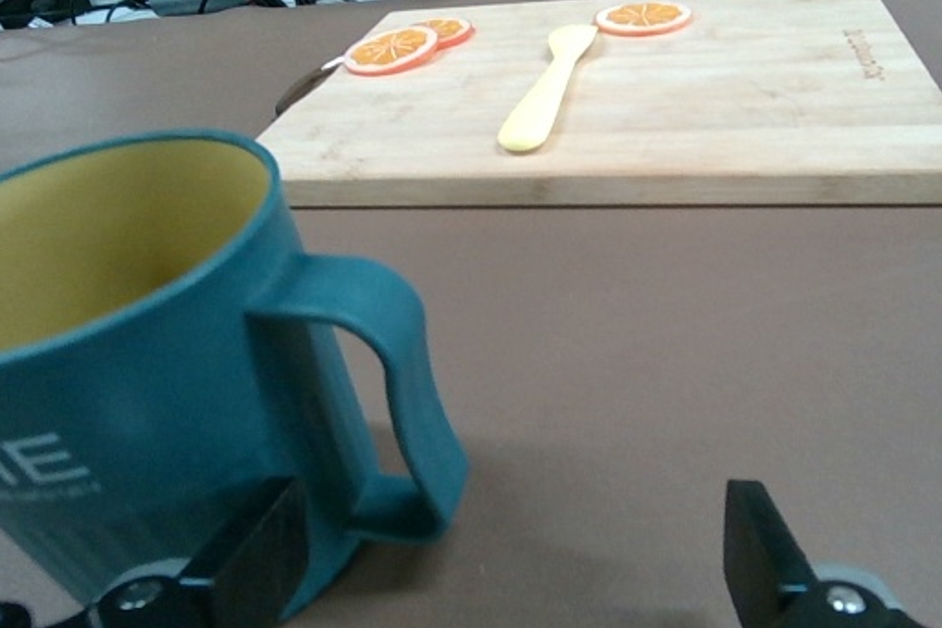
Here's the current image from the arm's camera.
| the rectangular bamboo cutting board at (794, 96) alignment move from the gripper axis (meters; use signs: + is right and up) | [0.120, 0.120] |
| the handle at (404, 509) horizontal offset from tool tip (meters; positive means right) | -0.026 |
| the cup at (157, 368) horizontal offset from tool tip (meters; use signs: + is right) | -0.053 |
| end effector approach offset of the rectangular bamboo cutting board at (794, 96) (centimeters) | 18.0 |
